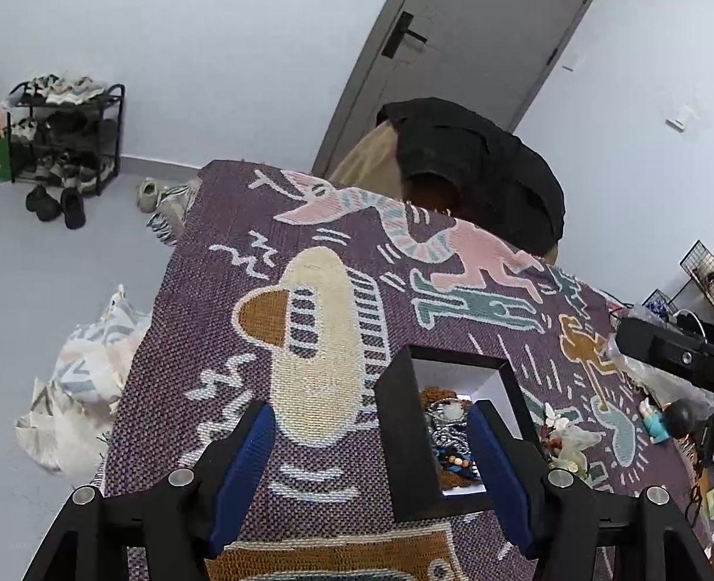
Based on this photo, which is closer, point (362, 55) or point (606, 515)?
point (606, 515)

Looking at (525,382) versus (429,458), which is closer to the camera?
(429,458)

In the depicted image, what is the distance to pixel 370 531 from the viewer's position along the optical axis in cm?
19.4

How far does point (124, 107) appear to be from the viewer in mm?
1291

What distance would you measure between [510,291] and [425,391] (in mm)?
292

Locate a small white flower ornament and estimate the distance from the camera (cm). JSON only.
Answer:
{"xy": [565, 434], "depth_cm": 30.4}

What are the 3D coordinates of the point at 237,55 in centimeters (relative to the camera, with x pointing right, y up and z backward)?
(-52.3, 102.6, -126.7)

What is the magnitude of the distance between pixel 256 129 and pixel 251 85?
0.223 meters

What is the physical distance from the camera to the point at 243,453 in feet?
0.280

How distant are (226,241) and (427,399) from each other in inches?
9.43

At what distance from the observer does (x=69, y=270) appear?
1.033 metres

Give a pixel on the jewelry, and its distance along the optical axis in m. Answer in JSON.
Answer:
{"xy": [451, 434], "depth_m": 0.247}

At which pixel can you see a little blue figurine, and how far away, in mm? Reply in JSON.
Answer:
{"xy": [656, 423], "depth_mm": 387}

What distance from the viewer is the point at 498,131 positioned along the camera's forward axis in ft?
2.378

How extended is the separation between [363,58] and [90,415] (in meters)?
1.594

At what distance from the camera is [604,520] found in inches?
2.21

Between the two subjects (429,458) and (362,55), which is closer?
(429,458)

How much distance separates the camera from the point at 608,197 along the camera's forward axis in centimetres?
107.4

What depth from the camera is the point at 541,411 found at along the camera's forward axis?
342mm

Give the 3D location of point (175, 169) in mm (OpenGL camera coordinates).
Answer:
(-916, 620, -1590)
